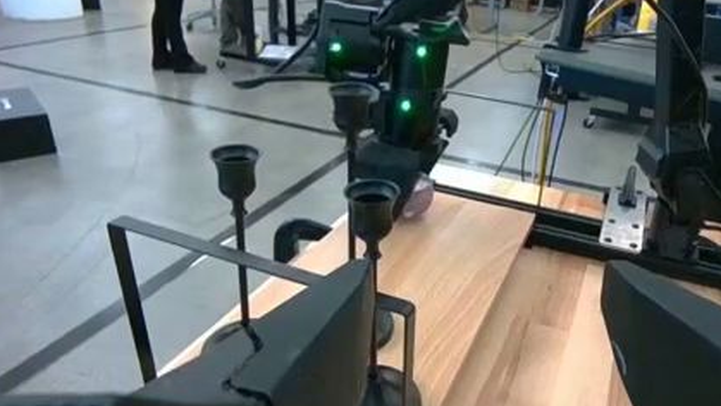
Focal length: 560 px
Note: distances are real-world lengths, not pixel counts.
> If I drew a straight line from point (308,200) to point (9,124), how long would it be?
1.53 meters
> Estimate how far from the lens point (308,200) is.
2.60 meters
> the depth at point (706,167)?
0.58 meters
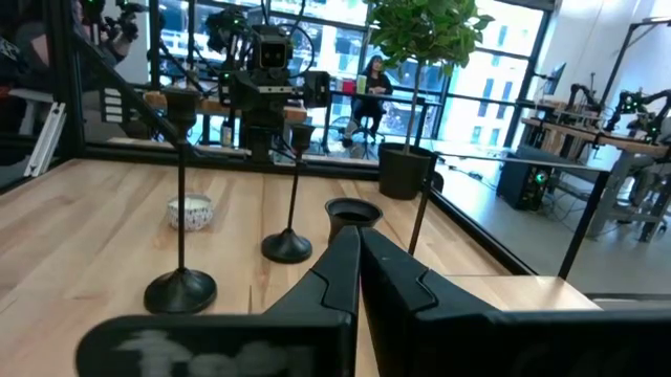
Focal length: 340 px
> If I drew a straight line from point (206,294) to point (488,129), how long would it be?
4.38 meters
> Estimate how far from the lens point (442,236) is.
0.57 meters
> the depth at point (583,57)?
3.50 meters
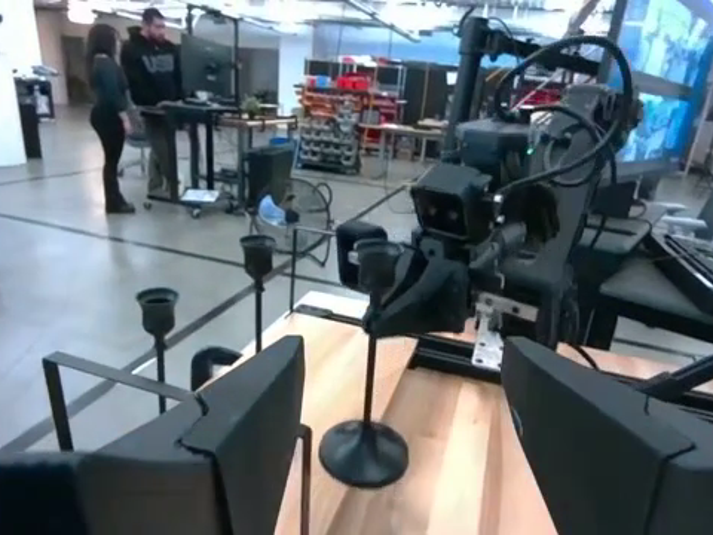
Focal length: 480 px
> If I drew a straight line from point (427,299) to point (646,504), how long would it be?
0.29 meters
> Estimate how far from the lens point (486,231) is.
0.37 meters
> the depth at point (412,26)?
4.80 meters
